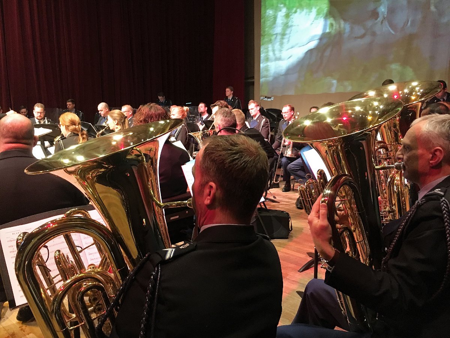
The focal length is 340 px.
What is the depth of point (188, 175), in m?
2.52
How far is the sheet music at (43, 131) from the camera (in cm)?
419.1
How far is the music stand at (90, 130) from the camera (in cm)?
459.8
